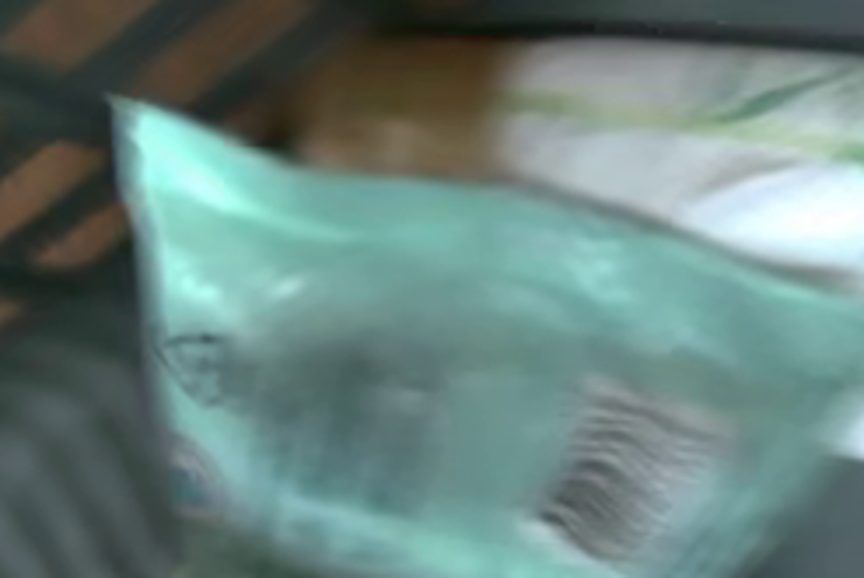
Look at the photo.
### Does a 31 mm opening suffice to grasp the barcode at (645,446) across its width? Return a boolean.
True

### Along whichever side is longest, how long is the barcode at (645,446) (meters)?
0.022 m, roughly.

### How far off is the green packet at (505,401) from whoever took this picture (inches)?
It's about 5.6 in away.

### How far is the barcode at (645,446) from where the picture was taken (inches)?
I'd say 5.5 in.

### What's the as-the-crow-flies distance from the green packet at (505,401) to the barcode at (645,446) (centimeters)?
Close to 1.8 cm.

